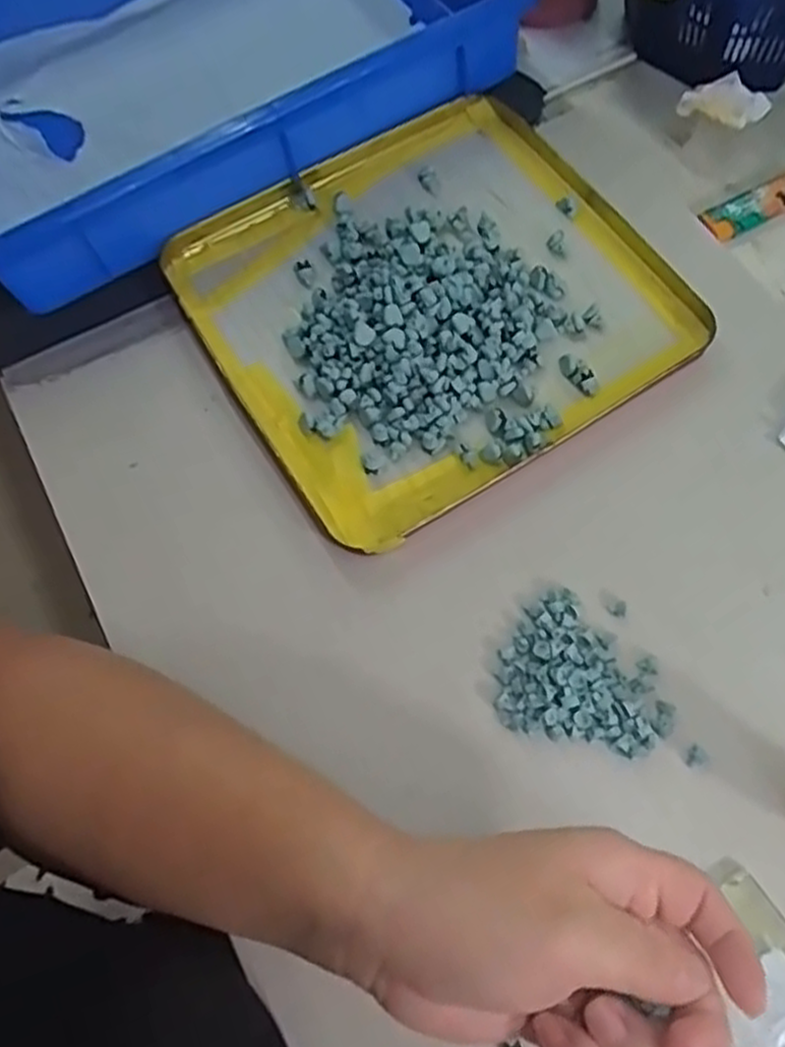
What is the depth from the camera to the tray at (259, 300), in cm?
44.3
